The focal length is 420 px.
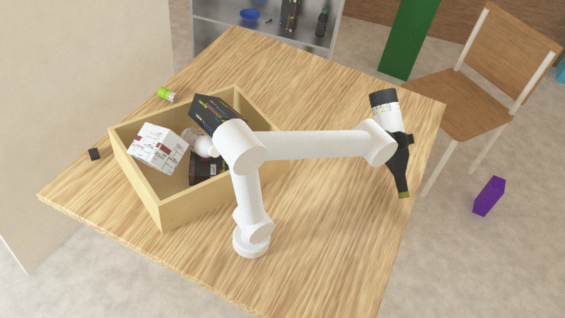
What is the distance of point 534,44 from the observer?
1911 millimetres

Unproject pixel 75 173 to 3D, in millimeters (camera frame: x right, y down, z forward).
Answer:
(-568, 41, 1163)

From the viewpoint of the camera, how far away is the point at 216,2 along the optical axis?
227.5cm

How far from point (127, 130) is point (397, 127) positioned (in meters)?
0.735

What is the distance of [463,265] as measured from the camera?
6.657ft

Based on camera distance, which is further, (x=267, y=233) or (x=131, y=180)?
(x=131, y=180)

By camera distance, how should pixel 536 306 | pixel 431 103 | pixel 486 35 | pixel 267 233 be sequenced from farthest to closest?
pixel 486 35, pixel 536 306, pixel 431 103, pixel 267 233

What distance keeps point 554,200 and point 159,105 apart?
2213 mm

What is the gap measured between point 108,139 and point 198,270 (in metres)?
0.514

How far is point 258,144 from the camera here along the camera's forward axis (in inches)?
29.44

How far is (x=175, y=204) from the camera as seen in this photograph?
1.018 meters

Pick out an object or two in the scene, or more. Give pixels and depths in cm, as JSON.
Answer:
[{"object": "plug", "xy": [93, 154], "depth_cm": 118.4}, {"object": "bottle", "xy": [200, 142], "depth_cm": 110.0}, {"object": "box", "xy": [211, 112], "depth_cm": 112.1}]

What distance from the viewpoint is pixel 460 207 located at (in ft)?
7.442

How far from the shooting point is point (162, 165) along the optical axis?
104.6 cm

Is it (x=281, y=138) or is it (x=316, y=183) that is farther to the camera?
(x=316, y=183)

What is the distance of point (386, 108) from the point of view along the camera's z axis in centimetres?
115.0

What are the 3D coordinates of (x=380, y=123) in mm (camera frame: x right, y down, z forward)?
(268, -97, 1159)

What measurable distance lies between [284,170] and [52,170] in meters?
0.961
